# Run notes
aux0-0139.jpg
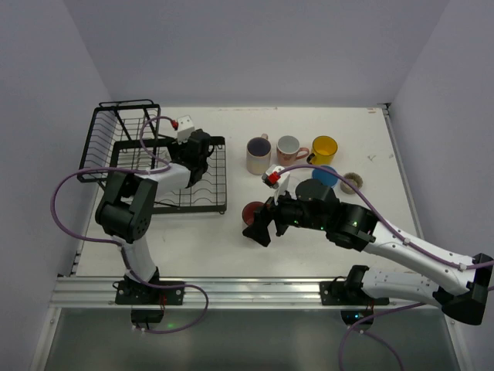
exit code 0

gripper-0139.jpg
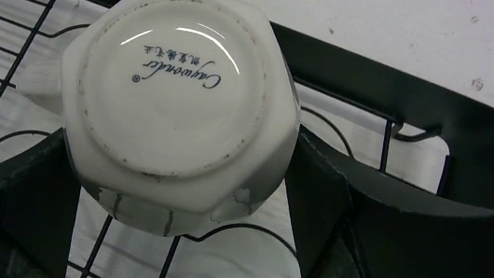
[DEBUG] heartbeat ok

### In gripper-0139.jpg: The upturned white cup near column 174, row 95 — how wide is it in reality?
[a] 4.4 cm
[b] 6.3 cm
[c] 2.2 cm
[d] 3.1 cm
b

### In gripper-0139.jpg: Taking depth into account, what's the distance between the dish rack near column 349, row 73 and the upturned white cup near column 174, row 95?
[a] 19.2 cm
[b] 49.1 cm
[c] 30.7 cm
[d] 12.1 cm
d

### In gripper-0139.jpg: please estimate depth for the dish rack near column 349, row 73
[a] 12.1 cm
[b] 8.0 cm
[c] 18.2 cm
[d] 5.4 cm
c

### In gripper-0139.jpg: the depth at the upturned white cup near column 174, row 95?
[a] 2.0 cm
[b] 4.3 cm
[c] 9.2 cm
c

